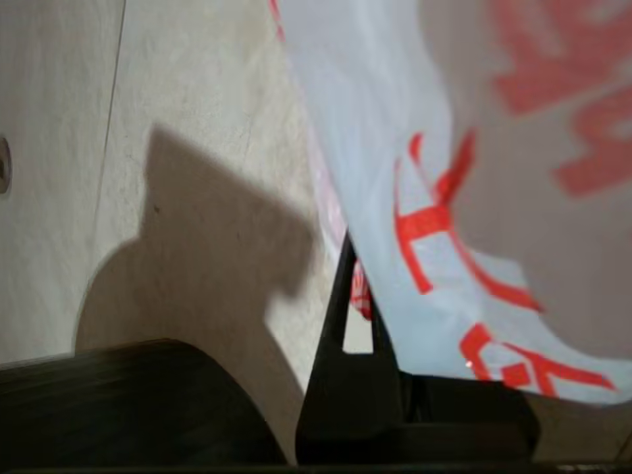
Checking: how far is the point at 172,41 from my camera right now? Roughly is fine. ~8 inches
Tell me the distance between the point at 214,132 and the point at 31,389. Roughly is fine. ~5 inches
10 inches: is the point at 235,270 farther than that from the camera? No
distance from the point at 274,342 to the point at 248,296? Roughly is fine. ~1 inch
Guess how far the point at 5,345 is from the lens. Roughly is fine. ~18 inches
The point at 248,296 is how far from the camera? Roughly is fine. ~7 inches
